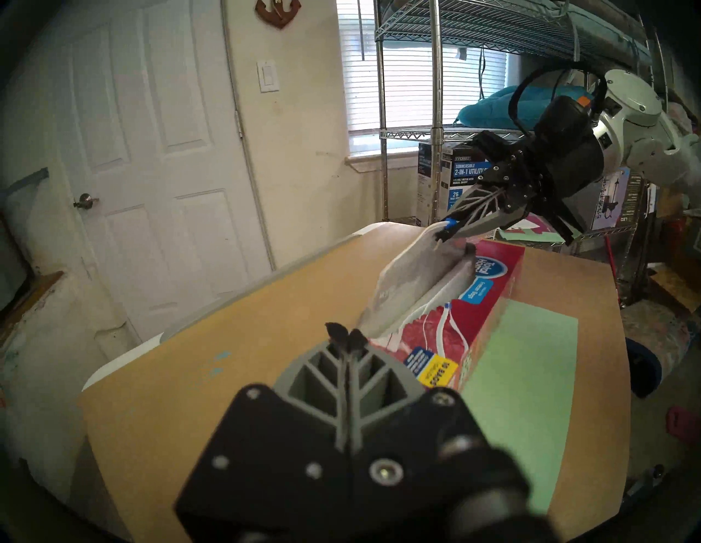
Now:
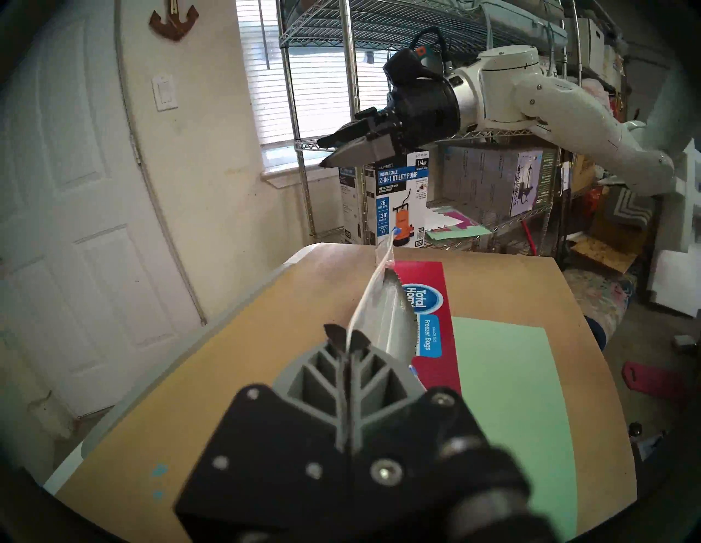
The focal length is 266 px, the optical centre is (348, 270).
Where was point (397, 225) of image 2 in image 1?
hidden
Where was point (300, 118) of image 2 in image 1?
[388, 108]
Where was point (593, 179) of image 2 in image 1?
[679, 208]
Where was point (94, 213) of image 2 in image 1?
[197, 175]
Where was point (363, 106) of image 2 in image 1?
[446, 102]
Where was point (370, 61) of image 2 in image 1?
[463, 58]
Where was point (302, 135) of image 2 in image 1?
[388, 124]
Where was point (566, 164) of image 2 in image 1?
[654, 186]
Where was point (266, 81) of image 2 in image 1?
[359, 72]
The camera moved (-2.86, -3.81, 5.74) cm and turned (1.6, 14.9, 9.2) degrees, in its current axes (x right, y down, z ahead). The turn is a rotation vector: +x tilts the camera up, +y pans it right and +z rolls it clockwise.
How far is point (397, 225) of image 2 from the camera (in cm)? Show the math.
In image 1: hidden, so can't triangulate
Depth ≈ 83.9 cm
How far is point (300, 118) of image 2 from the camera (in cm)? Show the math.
In image 1: (388, 108)
Lens distortion: too large to triangulate
Depth ≈ 106.1 cm
